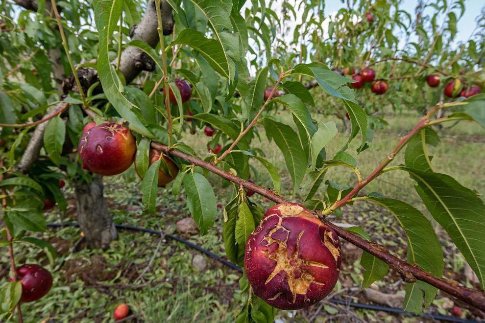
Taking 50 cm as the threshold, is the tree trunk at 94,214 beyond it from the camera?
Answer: yes
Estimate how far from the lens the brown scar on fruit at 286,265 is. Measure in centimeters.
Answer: 18.5 cm
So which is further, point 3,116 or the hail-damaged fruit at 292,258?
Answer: point 3,116
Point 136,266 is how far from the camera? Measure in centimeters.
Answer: 82.8 cm
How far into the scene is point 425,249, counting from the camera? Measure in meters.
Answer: 0.212 m
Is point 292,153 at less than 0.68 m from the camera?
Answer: yes
